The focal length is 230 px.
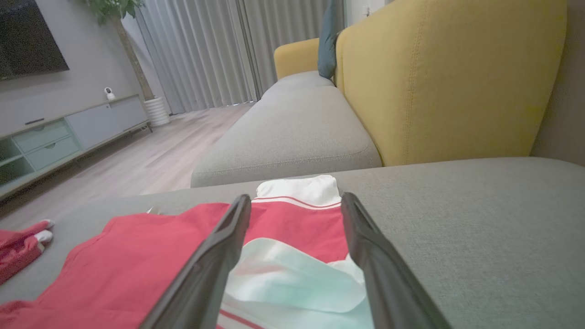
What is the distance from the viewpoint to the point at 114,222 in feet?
1.217

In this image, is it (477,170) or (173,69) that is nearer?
(477,170)

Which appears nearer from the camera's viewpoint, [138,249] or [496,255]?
[496,255]

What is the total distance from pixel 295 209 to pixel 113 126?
291.4 cm

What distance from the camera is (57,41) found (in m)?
2.142

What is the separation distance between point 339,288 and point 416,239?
0.420ft

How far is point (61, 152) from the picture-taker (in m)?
1.864

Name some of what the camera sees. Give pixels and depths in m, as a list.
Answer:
- white sleeve (292, 279): 0.176 m

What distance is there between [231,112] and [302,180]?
3091 millimetres

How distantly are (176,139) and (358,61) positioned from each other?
2.175m

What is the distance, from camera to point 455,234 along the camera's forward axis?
0.246 metres

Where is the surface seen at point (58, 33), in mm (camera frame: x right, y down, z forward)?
(-2420, -1551, 2157)

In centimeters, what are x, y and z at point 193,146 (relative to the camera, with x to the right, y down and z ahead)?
(-90.8, -33.1, 204.7)

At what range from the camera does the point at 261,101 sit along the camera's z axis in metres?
1.408

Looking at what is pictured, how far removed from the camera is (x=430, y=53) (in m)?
0.411

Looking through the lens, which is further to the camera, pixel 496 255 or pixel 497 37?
pixel 497 37

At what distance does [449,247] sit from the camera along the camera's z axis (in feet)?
0.762

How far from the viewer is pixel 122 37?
2.791 metres
